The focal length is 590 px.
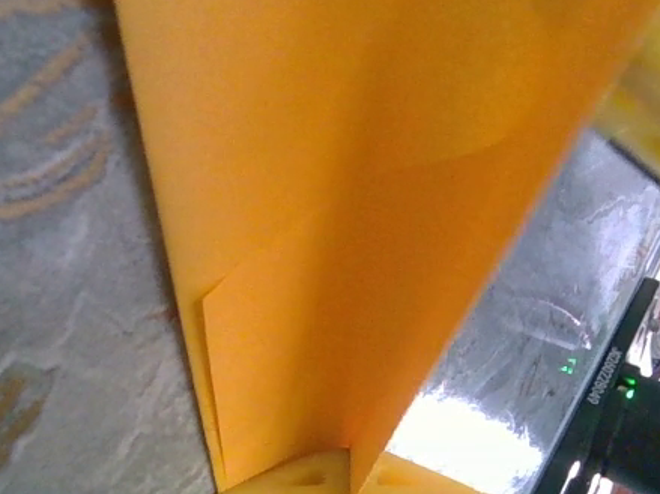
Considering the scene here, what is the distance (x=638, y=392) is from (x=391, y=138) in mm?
297

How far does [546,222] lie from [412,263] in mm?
98

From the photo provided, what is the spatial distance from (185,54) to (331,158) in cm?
2.2

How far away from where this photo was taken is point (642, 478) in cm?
29.4

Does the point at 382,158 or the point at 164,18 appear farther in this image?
the point at 382,158

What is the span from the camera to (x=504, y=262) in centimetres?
14.1

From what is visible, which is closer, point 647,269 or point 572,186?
point 572,186

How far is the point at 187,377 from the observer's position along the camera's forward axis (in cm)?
6.5

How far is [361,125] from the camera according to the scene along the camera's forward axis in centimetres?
6.9

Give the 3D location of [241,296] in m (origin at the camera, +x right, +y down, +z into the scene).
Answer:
(-0.010, 0.006, 0.066)

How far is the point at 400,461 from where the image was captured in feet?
0.270

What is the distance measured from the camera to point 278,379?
0.075m

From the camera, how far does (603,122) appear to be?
7.6 centimetres

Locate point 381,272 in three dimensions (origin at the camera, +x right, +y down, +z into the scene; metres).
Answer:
(0.007, 0.003, 0.078)

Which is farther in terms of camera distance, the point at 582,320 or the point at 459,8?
the point at 582,320

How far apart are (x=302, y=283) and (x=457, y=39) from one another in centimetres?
3.4

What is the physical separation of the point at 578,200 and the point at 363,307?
5.00 inches

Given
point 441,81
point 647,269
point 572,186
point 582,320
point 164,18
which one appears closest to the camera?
point 164,18

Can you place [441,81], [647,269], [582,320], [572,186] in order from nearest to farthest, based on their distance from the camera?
[441,81] < [572,186] < [582,320] < [647,269]

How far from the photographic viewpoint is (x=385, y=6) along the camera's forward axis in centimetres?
6.5

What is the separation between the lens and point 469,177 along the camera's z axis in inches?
2.89

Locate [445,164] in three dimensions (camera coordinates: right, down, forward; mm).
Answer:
(14, -10, 74)
